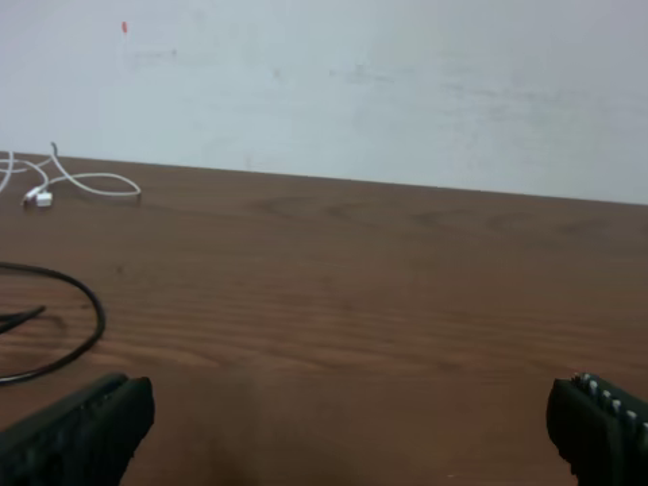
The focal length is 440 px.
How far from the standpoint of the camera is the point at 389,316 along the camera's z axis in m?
0.374

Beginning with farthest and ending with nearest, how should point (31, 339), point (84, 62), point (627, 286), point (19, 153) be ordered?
1. point (19, 153)
2. point (84, 62)
3. point (627, 286)
4. point (31, 339)

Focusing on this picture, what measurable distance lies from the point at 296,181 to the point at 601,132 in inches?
17.16

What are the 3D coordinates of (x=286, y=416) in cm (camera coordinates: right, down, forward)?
(-2.3, 11.1, 28.2)

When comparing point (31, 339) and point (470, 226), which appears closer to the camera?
point (31, 339)

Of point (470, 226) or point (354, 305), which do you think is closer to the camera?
point (354, 305)

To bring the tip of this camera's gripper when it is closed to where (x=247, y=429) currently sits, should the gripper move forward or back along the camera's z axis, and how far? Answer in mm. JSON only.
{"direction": "forward", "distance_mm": 177}

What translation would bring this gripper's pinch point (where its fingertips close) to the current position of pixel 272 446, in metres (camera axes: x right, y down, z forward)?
(-0.036, 0.088, 0.169)

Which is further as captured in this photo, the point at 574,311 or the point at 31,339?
the point at 574,311

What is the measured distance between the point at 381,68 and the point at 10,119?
18.61 inches

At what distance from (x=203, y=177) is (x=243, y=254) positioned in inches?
7.44

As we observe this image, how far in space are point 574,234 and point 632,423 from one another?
0.544m

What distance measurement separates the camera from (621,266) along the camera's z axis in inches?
18.99

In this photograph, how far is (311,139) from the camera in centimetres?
59.2

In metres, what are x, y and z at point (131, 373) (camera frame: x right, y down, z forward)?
(-0.129, 0.088, 0.303)

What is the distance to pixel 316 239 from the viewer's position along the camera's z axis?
473 mm

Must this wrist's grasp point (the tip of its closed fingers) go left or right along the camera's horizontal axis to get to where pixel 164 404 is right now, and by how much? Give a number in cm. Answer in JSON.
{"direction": "left", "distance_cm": 10.6}

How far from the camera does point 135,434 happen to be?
0.332ft

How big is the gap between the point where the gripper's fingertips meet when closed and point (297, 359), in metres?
0.237

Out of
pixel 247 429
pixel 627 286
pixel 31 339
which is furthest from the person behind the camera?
pixel 627 286

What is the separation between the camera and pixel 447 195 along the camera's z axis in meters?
0.607

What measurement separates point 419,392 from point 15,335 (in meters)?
0.289

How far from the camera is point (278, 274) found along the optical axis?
41.4cm

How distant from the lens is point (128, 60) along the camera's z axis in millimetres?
544

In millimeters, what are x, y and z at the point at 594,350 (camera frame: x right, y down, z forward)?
(232, 92, 357)

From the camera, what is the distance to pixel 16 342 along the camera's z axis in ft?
1.047

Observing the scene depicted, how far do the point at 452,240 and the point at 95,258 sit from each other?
366mm
